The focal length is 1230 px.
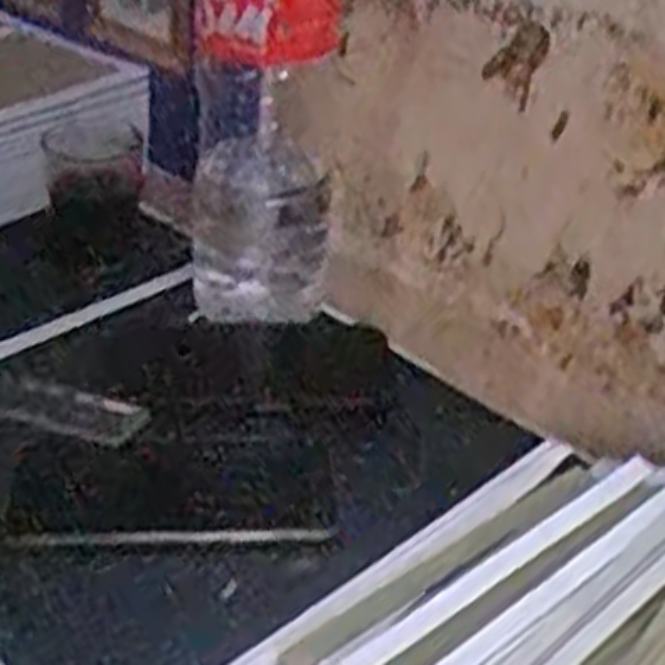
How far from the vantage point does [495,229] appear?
77.4cm

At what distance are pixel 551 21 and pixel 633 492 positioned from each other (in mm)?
268

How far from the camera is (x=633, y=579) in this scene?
1.837 feet

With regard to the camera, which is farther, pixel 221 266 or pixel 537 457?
pixel 221 266

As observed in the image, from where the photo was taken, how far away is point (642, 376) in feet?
2.423

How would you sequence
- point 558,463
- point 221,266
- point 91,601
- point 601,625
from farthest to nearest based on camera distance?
1. point 221,266
2. point 558,463
3. point 91,601
4. point 601,625

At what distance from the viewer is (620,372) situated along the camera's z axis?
0.748 metres

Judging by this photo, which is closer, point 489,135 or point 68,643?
point 68,643

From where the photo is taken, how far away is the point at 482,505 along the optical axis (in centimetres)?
65.2

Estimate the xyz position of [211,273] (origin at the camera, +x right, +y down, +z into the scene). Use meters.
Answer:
(-0.078, -0.038, 0.791)

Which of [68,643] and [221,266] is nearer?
[68,643]

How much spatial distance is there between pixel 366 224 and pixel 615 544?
0.322 metres

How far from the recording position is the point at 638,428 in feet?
2.452

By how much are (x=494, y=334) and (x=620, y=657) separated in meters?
0.307

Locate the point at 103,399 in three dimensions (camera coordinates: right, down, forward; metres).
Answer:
(-0.129, 0.038, 0.695)

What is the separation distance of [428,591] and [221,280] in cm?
28.8

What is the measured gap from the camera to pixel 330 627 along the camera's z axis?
574 millimetres

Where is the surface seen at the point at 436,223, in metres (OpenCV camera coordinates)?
(0.068, -0.072, 0.804)

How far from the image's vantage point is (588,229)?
73.0 cm

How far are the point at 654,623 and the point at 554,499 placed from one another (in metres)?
0.118

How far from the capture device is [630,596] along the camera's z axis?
1.803ft

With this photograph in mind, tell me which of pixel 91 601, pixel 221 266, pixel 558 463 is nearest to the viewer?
pixel 91 601

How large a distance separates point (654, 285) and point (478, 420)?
15.2 centimetres
